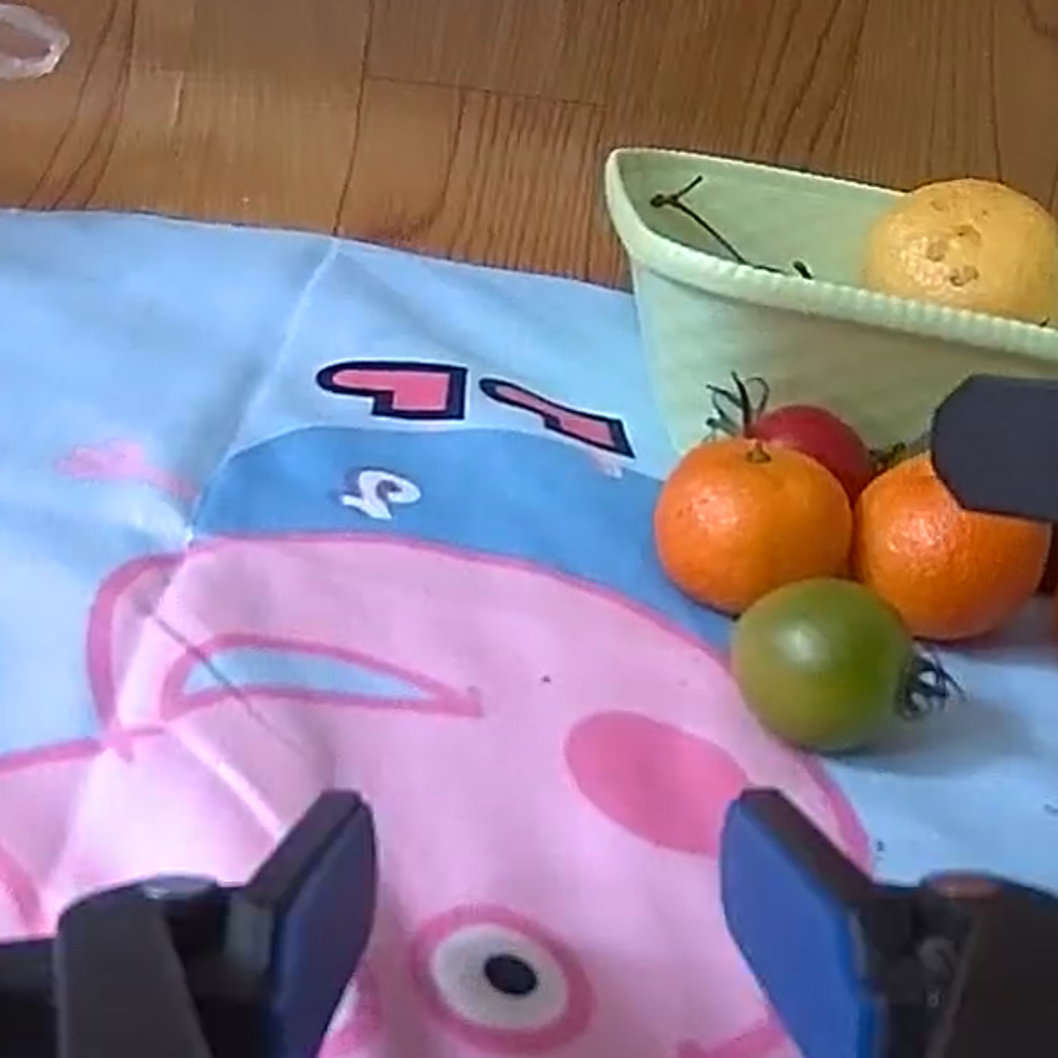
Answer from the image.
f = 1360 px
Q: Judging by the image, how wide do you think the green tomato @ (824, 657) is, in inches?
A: 1.1 inches
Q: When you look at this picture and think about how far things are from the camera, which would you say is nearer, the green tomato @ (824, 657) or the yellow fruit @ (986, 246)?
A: The green tomato
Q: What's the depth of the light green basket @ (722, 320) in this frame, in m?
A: 0.294 meters
